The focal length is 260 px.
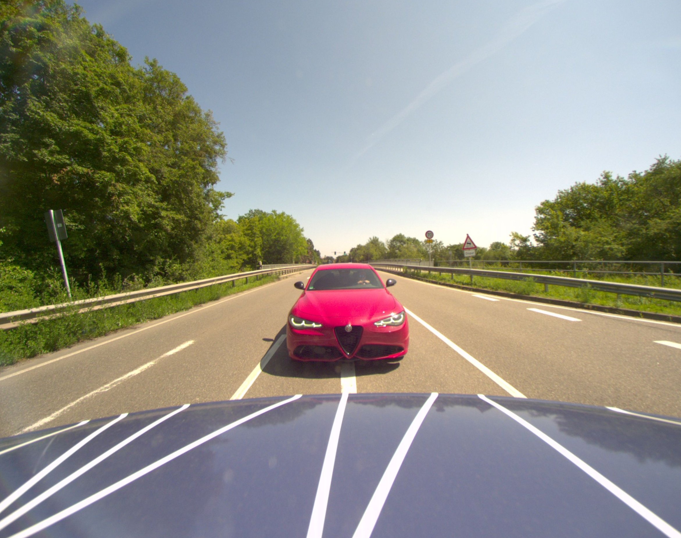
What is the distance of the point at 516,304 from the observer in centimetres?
874

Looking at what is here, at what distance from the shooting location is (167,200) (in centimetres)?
1476

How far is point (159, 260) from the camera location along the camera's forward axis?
13183mm

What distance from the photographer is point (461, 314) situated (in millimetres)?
7525

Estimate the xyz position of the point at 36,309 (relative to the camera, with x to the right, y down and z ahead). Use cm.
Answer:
(-565, 75, 505)

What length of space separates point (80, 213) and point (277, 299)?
7.36m

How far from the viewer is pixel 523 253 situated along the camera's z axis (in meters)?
29.5

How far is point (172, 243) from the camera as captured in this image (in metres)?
14.1

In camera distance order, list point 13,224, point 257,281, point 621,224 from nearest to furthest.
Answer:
1. point 13,224
2. point 257,281
3. point 621,224

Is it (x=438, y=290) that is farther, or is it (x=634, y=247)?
(x=634, y=247)

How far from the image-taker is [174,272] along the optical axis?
13135mm

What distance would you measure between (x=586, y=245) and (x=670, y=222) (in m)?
5.77

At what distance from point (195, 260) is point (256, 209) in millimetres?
65933

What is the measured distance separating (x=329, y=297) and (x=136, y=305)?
568cm

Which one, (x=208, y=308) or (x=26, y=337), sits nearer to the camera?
(x=26, y=337)

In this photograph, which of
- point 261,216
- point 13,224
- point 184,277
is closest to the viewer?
point 13,224

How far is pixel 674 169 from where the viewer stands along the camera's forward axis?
18.6 m

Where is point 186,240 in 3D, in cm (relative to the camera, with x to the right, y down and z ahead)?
(-832, -157, 1441)

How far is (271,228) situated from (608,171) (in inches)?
2186

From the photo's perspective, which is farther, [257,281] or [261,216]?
[261,216]

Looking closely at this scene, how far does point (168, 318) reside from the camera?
26.4ft

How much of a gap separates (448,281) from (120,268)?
17551 mm

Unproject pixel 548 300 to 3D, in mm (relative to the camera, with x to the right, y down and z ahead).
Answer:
(6821, 1016, 8567)
